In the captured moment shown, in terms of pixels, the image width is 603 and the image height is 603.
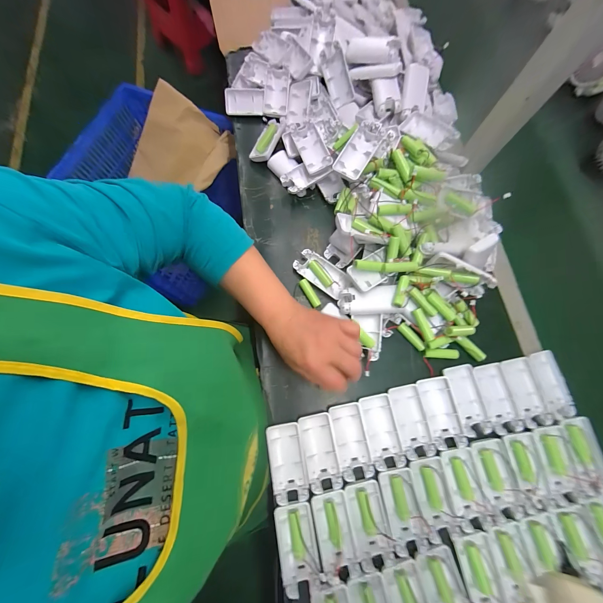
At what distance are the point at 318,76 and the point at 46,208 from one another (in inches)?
20.31

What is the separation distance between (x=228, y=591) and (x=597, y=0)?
5.333 feet

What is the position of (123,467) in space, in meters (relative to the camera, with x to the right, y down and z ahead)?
(-0.132, 0.123, 0.190)

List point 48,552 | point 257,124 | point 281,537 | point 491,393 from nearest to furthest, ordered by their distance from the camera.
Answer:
point 48,552
point 281,537
point 491,393
point 257,124

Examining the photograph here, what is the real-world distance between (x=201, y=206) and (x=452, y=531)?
0.530 metres

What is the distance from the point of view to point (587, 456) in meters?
0.356

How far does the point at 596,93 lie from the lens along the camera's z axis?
0.515m

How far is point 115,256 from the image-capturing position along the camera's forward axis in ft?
0.771

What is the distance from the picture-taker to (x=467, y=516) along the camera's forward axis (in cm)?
33.4

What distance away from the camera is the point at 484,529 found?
327mm

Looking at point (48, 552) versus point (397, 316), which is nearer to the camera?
point (48, 552)

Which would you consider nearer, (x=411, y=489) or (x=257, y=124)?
(x=411, y=489)

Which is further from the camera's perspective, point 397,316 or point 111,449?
point 397,316

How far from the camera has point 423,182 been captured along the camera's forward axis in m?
0.382

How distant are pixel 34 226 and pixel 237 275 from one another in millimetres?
183

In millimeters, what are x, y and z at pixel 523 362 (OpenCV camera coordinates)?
(339, 92, 386)

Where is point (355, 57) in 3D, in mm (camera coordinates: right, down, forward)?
(99, -449, 465)

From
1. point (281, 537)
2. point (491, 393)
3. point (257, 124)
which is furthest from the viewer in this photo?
point (257, 124)

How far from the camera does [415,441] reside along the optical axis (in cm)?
36.2

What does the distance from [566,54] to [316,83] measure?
361 millimetres

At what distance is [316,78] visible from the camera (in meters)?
0.478

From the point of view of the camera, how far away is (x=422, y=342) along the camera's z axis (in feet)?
1.261

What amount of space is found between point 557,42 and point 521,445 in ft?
1.617
